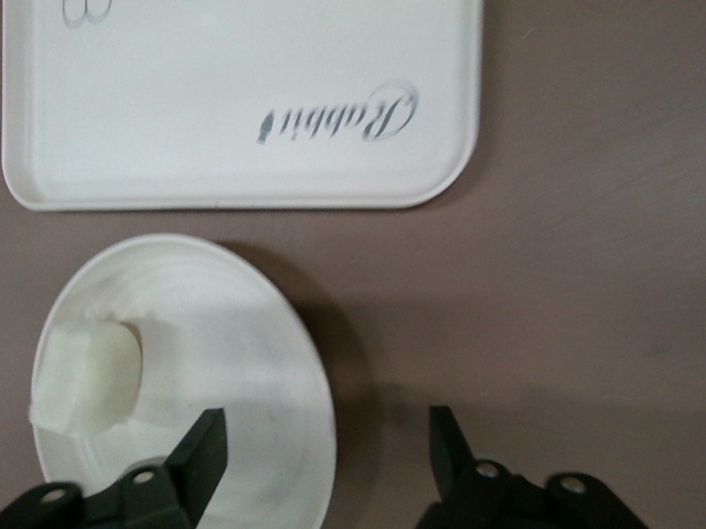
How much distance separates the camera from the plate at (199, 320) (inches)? 9.6
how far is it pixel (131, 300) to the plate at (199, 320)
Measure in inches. 1.9
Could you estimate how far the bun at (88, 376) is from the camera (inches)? 9.1
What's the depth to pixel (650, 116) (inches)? 6.9
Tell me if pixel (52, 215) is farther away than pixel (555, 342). Yes.
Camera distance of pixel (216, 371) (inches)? 9.5
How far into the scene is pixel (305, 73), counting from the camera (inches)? 8.8
